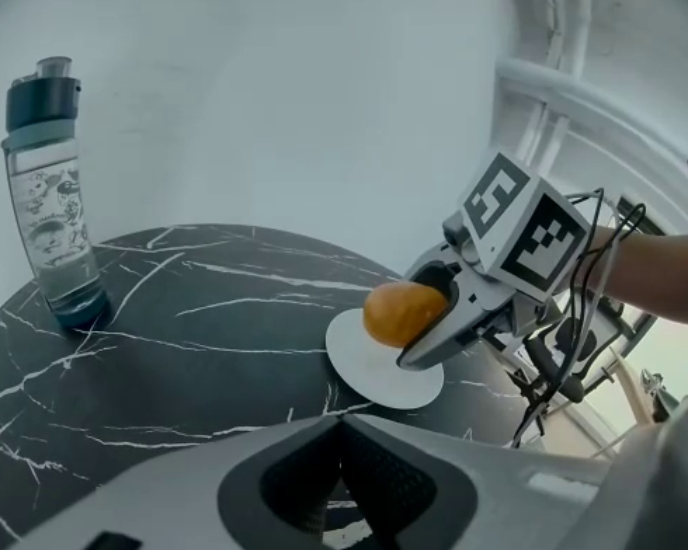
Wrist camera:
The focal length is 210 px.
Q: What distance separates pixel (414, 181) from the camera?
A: Around 1102 mm.
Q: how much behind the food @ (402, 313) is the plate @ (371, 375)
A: Around 33 mm.
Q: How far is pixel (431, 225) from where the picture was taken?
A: Around 1526 mm.
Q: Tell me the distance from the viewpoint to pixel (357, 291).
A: Around 370 mm.
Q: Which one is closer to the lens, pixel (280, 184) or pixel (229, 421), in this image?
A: Pixel (229, 421).
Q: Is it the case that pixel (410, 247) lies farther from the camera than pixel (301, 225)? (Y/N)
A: Y.
